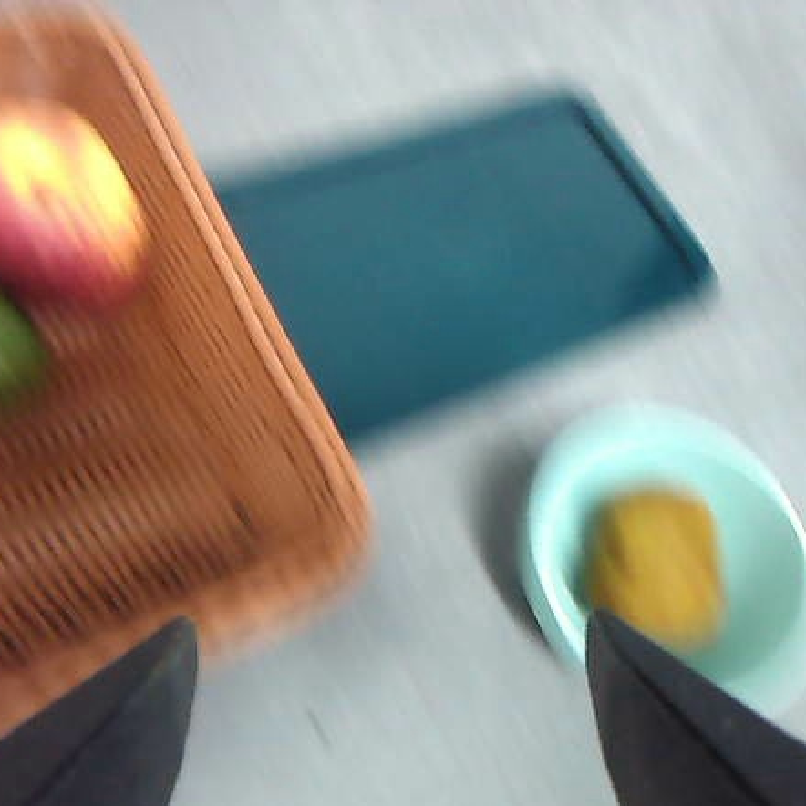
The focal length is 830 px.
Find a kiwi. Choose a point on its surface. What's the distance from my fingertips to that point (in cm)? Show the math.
Where the fingertips would meet: pixel (401, 637), depth ≈ 12.3 cm
Kiwi: pixel (655, 568), depth ≈ 33.3 cm
Forward = object depth − fingertip depth = 33.3 − 12.3 = 21.0 cm
Right of the fingertips ≈ 10.4 cm
Down from the fingertips ≈ 2.2 cm
Distance = √(forward² + right² + down²) = √(21.0² + 10.4² + 2.2²) = 23.5 cm
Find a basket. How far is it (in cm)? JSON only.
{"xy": [55, 458], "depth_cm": 32.7}
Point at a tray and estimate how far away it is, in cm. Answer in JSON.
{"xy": [454, 256], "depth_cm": 42.4}
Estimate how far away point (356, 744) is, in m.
0.321
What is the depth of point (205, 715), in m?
0.312
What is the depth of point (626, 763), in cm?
10.6
